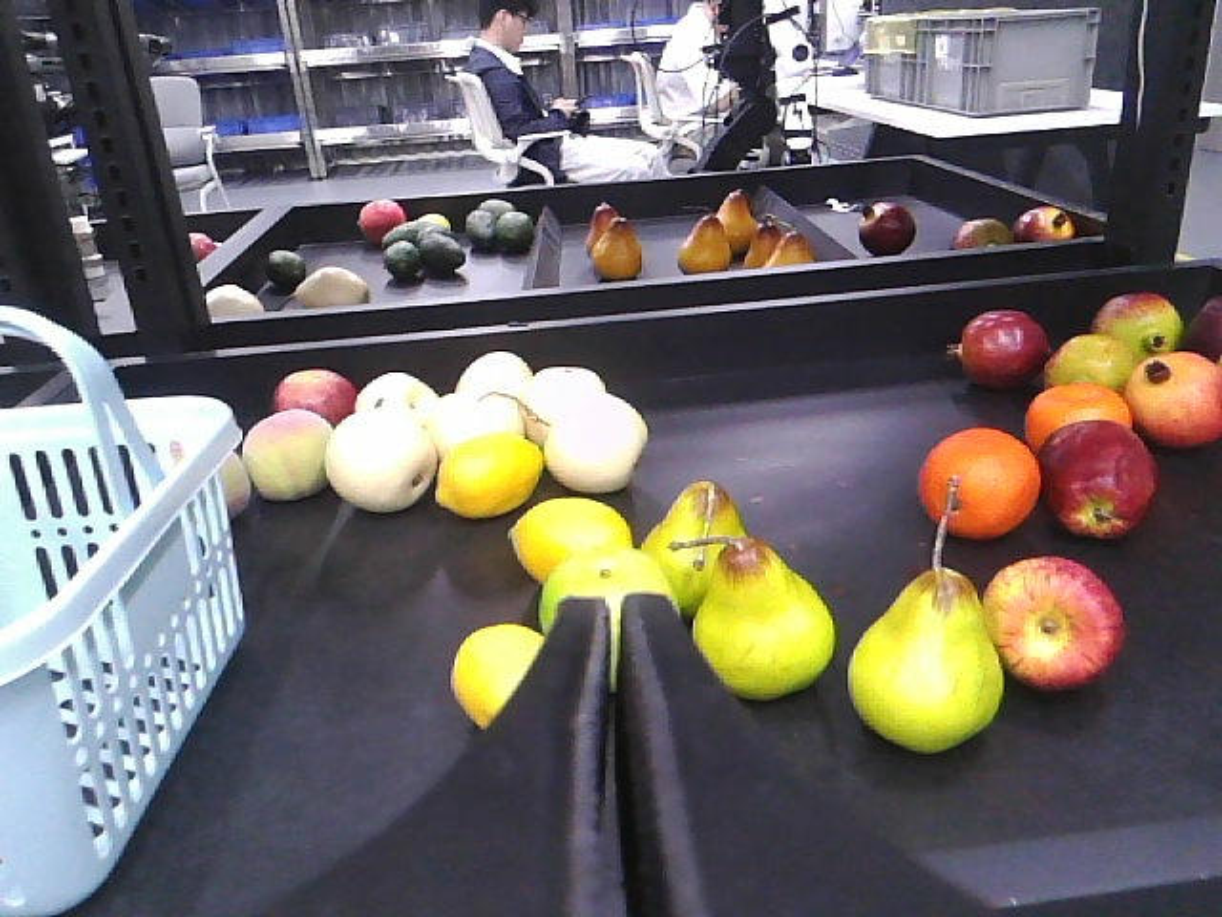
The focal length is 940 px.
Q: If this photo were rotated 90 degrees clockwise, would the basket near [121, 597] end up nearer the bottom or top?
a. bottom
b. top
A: b.
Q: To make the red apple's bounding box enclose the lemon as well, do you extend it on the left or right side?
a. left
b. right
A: a.
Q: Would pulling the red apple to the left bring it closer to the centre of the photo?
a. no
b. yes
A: b.
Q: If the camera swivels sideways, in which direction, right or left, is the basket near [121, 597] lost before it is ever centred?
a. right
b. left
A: a.
